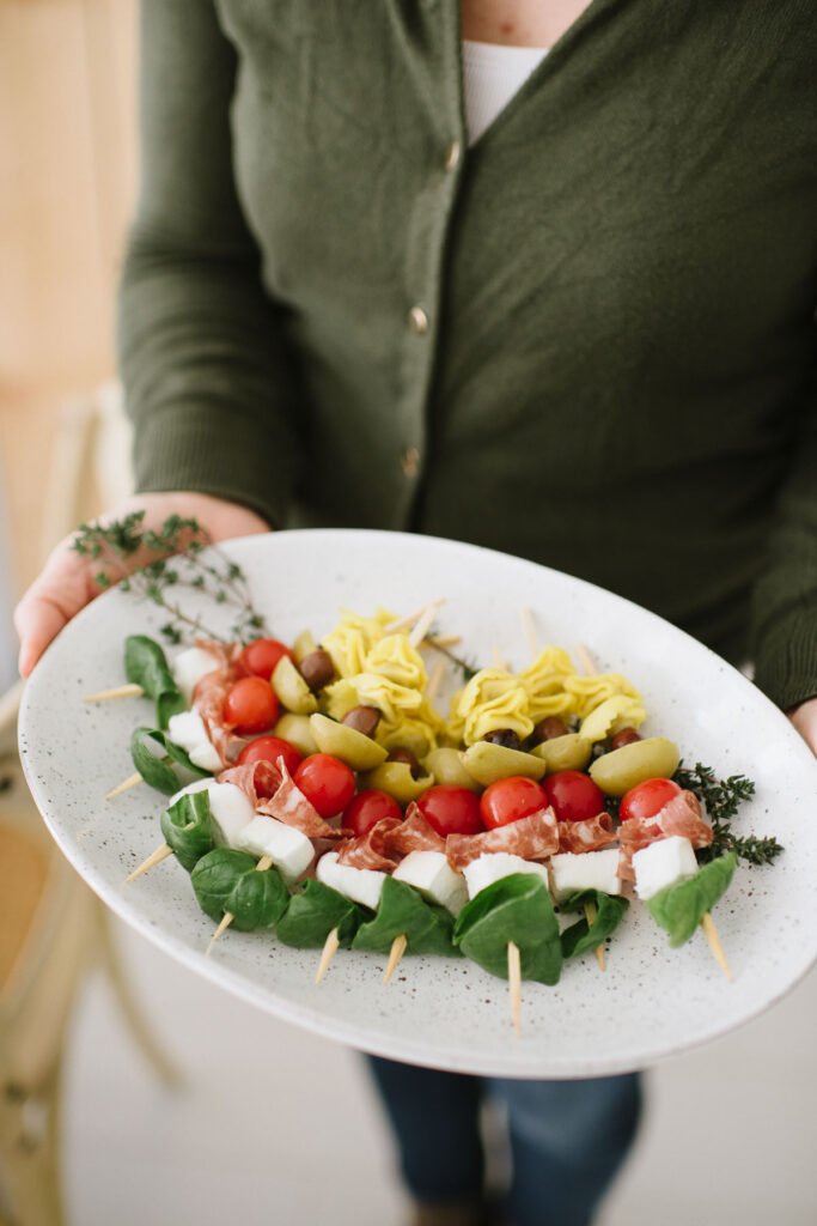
Prompt: i need the depth for the prosciutto slice at column 507, row 839
I need it in mm.
Response: 621 millimeters

Prompt: Work out how far the green olive at column 634, row 765 is from the camera's viewpoint. I need it in mm.
Response: 641 millimeters

Prompt: Measured from the camera, is the fresh herb garnish at column 171, row 570 farther than the white cheese cube at column 499, row 871?
Response: Yes

Prompt: The white cheese cube at column 499, row 871 is how far from the prosciutto slice at column 507, row 839 in mm?
Response: 16 millimeters

